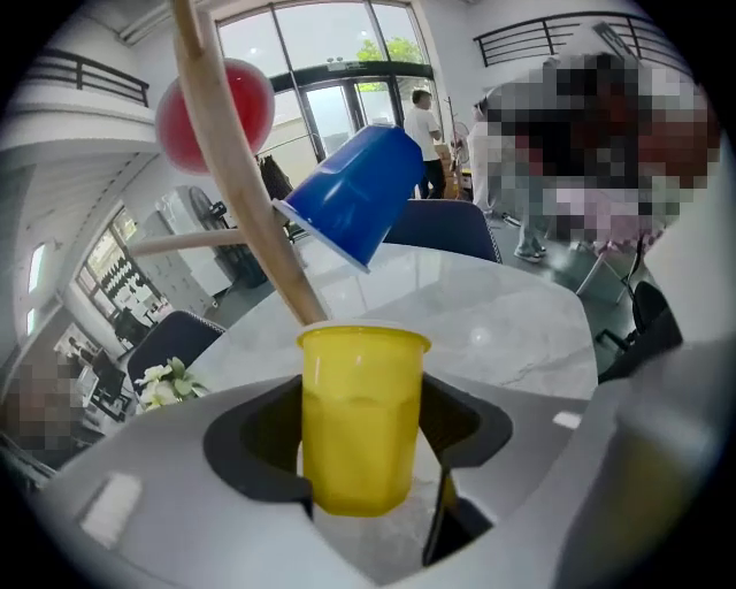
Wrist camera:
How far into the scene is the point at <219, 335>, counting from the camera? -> 0.39 m
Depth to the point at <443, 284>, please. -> 0.32 m
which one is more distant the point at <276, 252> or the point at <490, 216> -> the point at <490, 216>
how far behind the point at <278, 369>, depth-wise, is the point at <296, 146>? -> 1.92 m
